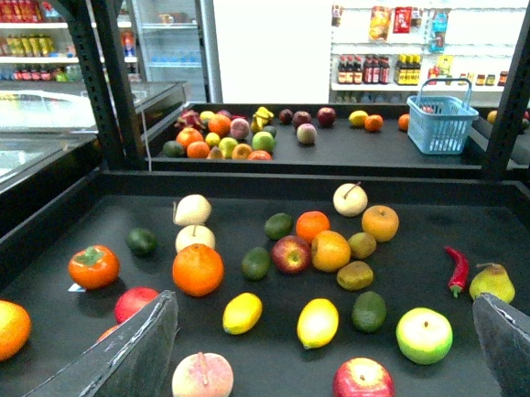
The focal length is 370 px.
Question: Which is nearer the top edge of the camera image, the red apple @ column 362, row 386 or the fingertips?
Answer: the fingertips

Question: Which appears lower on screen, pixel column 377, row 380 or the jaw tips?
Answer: pixel column 377, row 380

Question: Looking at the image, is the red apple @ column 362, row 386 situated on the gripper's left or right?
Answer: right

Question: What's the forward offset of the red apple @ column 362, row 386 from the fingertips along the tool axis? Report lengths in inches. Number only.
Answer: 9

